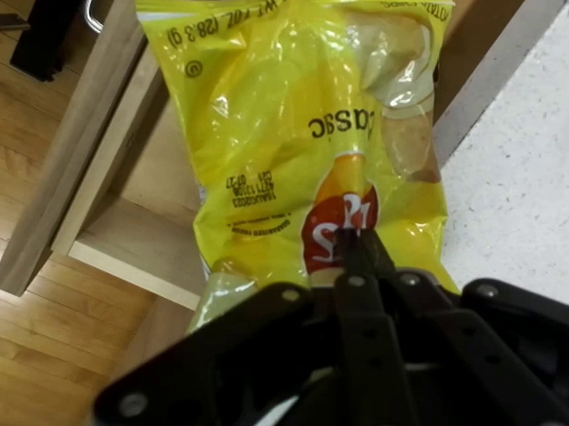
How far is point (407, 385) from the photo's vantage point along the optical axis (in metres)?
0.083

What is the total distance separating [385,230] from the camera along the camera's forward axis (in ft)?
0.558

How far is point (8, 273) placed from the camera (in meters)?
0.285

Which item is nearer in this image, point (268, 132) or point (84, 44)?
point (268, 132)

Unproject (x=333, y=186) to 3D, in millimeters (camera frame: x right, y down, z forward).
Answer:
(17, -9, 163)

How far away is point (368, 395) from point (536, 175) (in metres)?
0.210

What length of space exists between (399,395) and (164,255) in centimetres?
30.1

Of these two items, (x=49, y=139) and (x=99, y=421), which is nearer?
(x=99, y=421)

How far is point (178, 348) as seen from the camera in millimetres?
101

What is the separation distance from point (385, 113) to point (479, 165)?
102mm

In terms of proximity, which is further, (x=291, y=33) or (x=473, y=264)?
(x=473, y=264)

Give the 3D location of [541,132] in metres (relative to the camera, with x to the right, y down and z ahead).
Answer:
(0.127, -0.040, 0.239)

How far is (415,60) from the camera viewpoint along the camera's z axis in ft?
0.538

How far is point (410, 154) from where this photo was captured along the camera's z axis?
168 millimetres

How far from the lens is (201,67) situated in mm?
156

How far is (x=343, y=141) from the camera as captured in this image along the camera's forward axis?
0.520 feet

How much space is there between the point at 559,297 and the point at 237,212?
21.4 centimetres

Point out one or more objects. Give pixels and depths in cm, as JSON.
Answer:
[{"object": "bag", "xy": [272, 98], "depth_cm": 15.8}]
